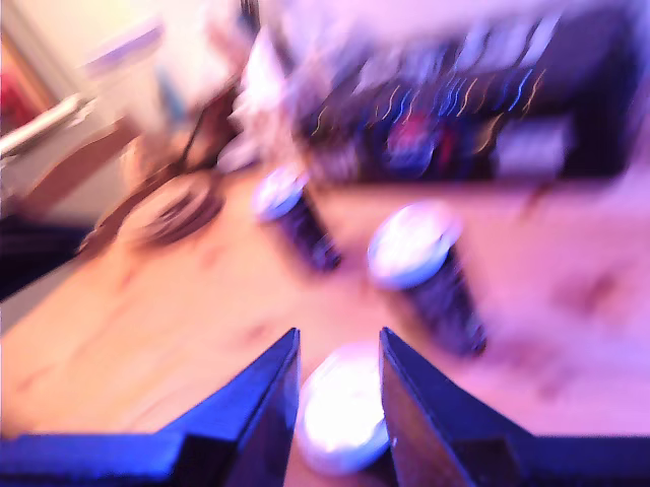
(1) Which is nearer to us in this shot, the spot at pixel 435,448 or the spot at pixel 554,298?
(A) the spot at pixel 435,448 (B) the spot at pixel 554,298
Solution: (A) the spot at pixel 435,448
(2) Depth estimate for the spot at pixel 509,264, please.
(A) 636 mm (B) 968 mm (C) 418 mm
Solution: (C) 418 mm
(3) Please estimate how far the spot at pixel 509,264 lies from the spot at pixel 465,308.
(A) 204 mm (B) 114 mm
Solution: (B) 114 mm
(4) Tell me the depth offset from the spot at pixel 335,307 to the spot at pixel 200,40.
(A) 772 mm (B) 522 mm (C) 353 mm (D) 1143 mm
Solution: (B) 522 mm
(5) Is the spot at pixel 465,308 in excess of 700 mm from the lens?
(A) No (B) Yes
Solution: (A) No
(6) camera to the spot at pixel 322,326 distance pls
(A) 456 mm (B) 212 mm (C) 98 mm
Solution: (A) 456 mm
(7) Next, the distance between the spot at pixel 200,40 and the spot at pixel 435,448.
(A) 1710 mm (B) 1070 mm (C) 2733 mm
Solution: (B) 1070 mm
